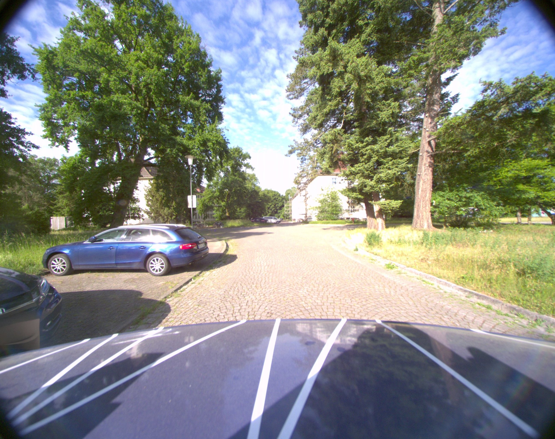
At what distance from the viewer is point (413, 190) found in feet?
55.5

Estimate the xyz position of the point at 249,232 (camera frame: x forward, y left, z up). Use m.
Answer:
(21.80, 3.22, -1.25)

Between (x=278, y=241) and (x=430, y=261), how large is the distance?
8.99 meters

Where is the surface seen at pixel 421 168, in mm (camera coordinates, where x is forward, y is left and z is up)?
(12484, -9186, 3426)

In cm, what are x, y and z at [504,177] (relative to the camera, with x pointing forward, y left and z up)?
(1781, -2063, 401)

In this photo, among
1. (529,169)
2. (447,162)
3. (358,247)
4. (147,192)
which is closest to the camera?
(358,247)

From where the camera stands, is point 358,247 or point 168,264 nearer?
point 168,264

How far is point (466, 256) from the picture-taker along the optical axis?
595 centimetres

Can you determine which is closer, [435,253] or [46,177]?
[435,253]

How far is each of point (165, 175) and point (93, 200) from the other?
20.1ft

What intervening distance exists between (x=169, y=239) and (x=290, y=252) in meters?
5.40

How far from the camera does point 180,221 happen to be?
45.2 metres

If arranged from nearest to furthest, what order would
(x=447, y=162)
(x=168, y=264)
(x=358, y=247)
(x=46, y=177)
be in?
(x=168, y=264), (x=358, y=247), (x=447, y=162), (x=46, y=177)

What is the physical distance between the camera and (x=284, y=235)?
18.1 m

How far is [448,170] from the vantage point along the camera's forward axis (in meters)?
13.0

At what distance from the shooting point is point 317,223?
1605 inches

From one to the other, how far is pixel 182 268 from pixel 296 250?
5.56 metres

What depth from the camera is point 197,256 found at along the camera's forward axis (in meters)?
5.94

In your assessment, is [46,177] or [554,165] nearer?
[554,165]

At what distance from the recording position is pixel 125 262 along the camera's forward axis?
17.7 feet

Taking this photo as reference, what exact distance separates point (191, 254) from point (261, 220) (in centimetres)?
3475

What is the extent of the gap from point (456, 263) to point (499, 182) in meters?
20.3

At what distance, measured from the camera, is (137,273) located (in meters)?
5.39
